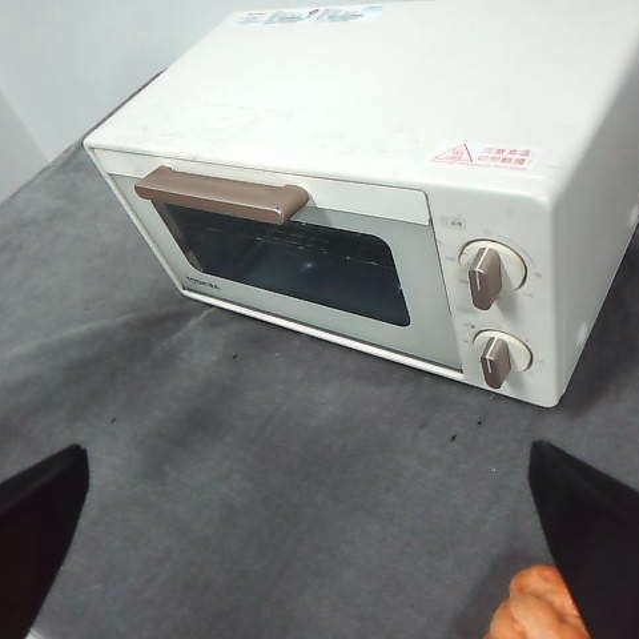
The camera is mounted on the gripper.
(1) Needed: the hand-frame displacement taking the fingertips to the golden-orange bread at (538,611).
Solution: right 11.9 centimeters, then down 18.3 centimeters, then forward 13.1 centimeters
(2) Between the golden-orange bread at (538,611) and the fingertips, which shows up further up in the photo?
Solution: the fingertips
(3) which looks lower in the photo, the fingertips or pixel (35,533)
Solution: pixel (35,533)
